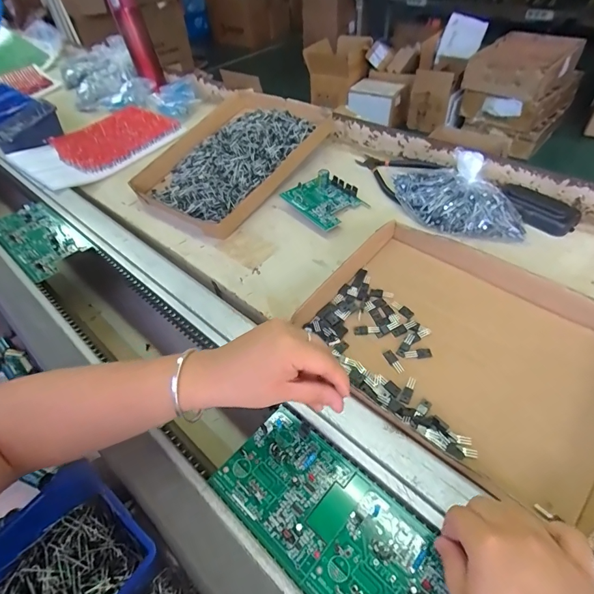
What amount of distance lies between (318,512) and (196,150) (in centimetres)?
65.3

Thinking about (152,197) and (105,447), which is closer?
(105,447)

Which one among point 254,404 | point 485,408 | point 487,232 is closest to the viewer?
point 254,404

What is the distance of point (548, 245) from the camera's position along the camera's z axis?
48.8 cm

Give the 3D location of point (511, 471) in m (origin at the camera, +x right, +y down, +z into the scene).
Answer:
(0.192, 0.156, 0.330)

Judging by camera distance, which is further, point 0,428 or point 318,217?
point 318,217

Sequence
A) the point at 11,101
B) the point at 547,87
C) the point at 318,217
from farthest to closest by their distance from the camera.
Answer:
the point at 547,87, the point at 11,101, the point at 318,217

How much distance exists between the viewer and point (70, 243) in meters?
0.598

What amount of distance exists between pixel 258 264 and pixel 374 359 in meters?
0.221

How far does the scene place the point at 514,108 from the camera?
7.596 feet

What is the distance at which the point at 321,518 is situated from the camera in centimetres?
30.4

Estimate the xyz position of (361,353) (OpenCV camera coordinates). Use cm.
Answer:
(7.1, 6.3, 41.0)

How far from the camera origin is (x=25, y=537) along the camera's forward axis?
0.314 metres

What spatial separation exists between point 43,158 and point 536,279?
971 mm

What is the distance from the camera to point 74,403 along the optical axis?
0.982 feet

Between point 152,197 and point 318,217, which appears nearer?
point 318,217

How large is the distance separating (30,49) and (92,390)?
78.00 inches

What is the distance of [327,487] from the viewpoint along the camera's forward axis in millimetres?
321

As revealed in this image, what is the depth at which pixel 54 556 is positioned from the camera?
31.5 centimetres

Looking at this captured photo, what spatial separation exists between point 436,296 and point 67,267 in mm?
660

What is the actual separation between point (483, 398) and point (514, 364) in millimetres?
53

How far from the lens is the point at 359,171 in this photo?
64.5 cm

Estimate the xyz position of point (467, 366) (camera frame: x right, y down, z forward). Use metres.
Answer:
(0.181, 0.073, 0.390)
